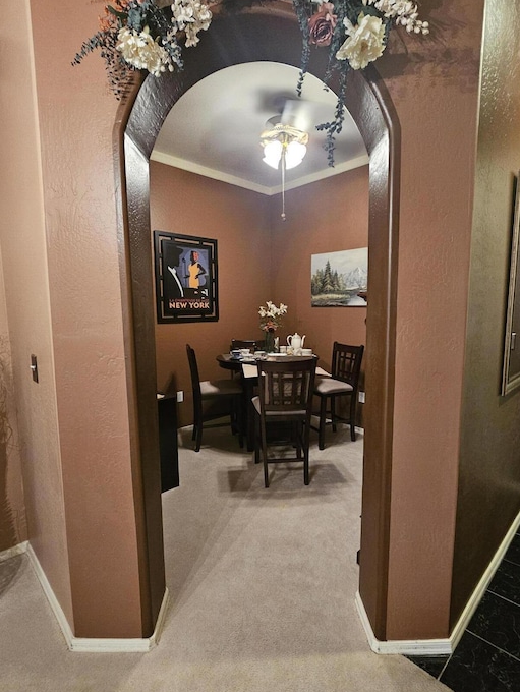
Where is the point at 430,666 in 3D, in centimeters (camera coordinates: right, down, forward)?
(66, 124, 129)

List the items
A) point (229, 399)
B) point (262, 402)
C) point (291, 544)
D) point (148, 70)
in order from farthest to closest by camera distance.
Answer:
point (229, 399) > point (262, 402) > point (291, 544) > point (148, 70)

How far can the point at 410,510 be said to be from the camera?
4.21 feet

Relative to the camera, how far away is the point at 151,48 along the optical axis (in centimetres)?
98

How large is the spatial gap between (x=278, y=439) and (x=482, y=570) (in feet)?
6.60

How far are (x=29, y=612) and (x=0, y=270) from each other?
1671 mm

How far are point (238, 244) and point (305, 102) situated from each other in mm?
2006

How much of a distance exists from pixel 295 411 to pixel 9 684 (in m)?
1.98

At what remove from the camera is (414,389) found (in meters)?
1.23

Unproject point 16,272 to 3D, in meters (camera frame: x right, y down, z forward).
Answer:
(-1.12, -0.34, 1.62)

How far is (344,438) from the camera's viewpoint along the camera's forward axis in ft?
11.9

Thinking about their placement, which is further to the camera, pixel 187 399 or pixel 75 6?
pixel 187 399

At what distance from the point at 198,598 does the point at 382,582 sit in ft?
2.88

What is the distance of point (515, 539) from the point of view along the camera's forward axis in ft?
6.61

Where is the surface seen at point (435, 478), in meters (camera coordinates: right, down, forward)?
(0.67, 0.50, 1.27)

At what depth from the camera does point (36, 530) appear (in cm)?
182

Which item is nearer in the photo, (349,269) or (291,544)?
(291,544)

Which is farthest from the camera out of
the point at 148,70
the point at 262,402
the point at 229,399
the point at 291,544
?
the point at 229,399

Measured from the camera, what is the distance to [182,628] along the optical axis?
1.47 m

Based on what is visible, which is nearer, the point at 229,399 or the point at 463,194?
the point at 463,194

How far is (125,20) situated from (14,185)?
2.89 ft

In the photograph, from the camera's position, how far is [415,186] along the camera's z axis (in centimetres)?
116

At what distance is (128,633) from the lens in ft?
4.51
